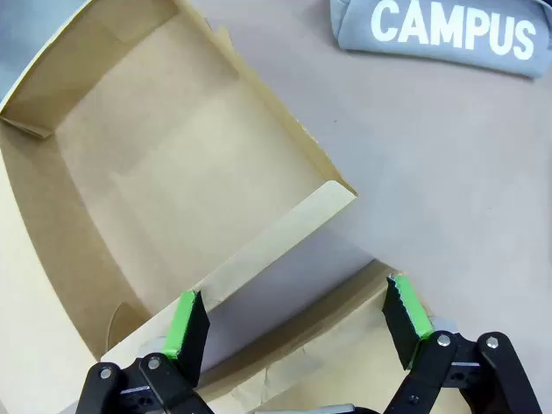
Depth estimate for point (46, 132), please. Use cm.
25.7 cm

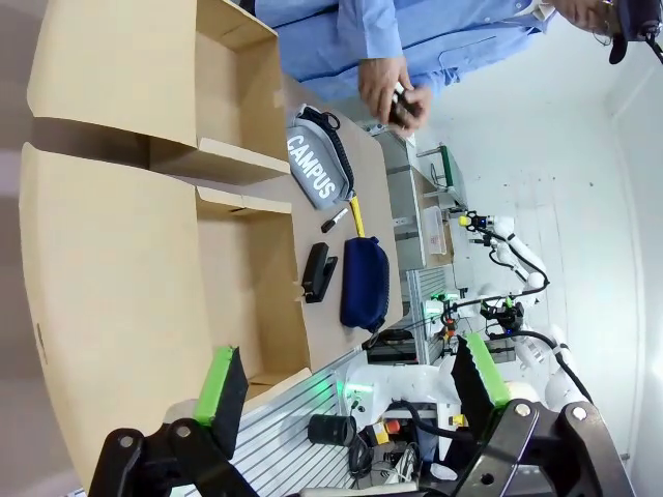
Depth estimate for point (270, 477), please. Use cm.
71.2 cm

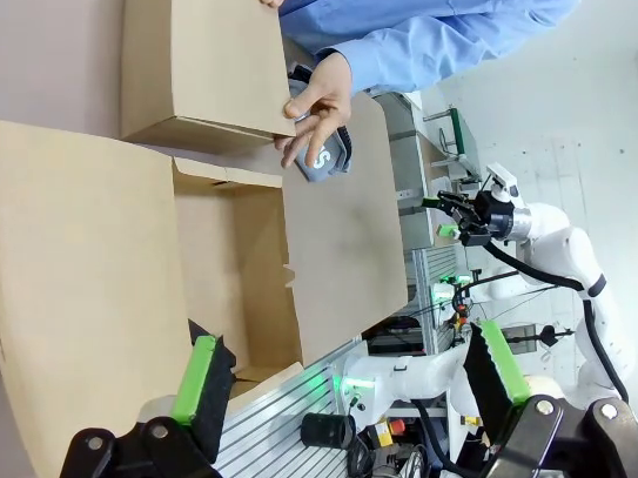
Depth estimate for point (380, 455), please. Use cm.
121.4 cm

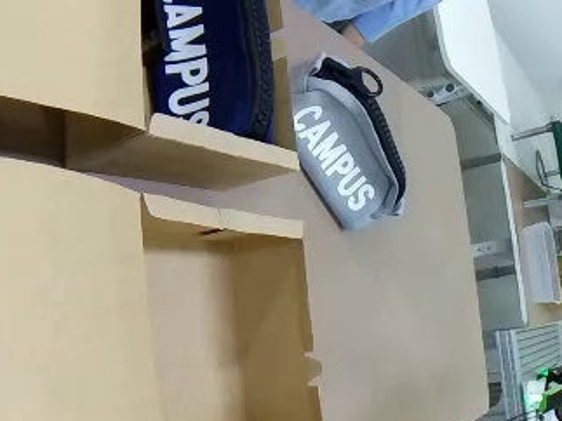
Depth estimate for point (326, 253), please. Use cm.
72.1 cm

